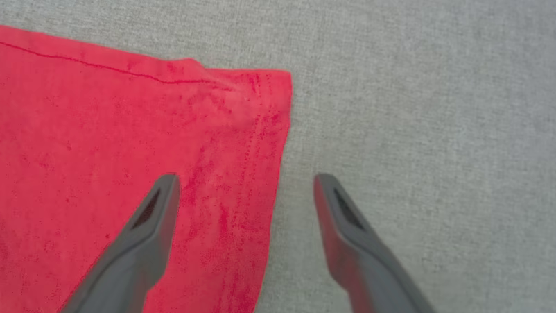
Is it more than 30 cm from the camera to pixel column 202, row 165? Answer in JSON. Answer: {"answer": false}
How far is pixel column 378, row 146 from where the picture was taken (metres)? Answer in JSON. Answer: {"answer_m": 0.182}
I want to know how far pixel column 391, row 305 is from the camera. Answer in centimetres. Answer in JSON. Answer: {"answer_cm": 6.9}
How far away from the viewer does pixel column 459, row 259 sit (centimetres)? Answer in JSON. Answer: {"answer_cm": 17.8}
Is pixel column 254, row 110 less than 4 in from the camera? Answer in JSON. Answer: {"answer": false}
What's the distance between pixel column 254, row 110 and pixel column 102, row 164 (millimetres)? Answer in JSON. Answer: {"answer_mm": 79}
